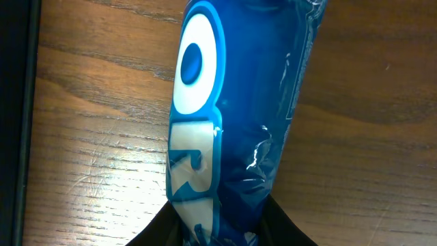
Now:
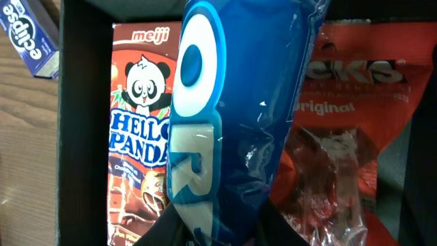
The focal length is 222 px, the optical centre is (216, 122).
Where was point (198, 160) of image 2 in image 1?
moved
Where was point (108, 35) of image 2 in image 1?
out of view
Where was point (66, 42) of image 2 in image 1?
out of view
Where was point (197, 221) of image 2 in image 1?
moved
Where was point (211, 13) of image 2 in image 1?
moved
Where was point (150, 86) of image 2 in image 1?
out of view
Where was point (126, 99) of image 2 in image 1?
out of view
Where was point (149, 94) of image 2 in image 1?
out of view
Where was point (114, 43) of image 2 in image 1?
out of view
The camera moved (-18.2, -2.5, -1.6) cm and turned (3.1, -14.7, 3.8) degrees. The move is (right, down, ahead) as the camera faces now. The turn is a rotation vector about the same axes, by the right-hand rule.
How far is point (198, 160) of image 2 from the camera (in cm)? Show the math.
In image 1: it moved, so can't triangulate
Depth by eye ≈ 6.0 cm
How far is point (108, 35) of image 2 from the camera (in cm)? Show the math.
In image 1: out of view, so can't triangulate
Depth by eye ≈ 13.5 cm
